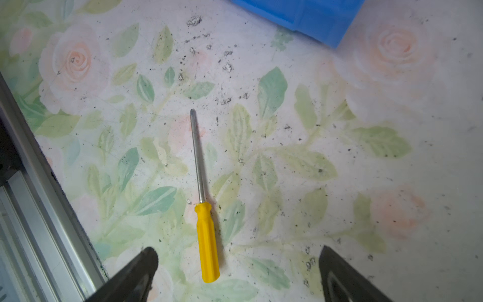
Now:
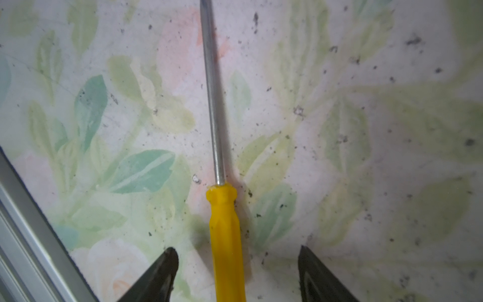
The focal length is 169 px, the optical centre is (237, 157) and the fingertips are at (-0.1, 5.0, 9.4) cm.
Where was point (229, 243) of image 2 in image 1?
[208, 235]
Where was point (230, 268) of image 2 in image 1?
[208, 253]
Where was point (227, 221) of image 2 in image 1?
[206, 223]
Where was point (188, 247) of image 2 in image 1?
[184, 246]
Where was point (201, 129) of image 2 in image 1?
[191, 173]
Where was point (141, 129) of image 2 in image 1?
[157, 175]
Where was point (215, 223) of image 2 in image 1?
[199, 224]
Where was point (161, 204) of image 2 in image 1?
[167, 219]
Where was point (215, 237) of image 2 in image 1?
[199, 233]
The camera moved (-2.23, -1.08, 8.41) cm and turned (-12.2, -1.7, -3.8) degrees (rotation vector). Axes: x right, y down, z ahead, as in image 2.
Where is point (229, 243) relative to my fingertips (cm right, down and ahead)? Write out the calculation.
Same point in image 1: (208, 235)
Lens distortion: small
With the camera's turn undone = (208, 235) rotated by (12.2, 1.7, 3.8) degrees = (211, 193)
Shift in y = 193 - 243 = -50 px
Pixels from centre = 193 - 157 = 36 px
Depth = (focal length · move down - pixels from centre · move ahead) / shift = (169 · (-1.08) - 36 · 8.41) / (-50) = (-182.52 - 302.76) / (-50) = -485.28 / (-50) = 9.7 cm
Right of the camera ≈ -0.4 cm
Down from the camera ≈ 4.6 cm
Offset = (right, down, depth) - fingertips = (-0.4, 4.6, 9.7) - (-0.1, 5.0, 9.4) = (-0.3, -0.4, 0.3) cm
Between the fingers? yes
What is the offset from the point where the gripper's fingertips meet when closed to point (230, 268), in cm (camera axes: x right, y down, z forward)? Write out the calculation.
Same point in image 1: (208, 253)
Lens distortion: small
With the camera's turn undone = (208, 253) rotated by (12.2, 1.7, 3.8) degrees = (211, 208)
Shift in y = 208 - 268 = -60 px
Pixels from centre = 208 - 157 = 51 px
Depth = (focal length · move down - pixels from centre · move ahead) / shift = (169 · (-1.08) - 51 · 8.41) / (-60) = (-182.52 - 428.91) / (-60) = -611.43 / (-60) = 10.2 cm
Right of the camera ≈ -0.4 cm
Down from the camera ≈ 6.2 cm
Offset = (right, down, depth) - fingertips = (-0.4, 6.2, 10.2) - (-0.1, 5.0, 9.4) = (-0.3, 1.2, 0.8) cm
Between the fingers? maybe
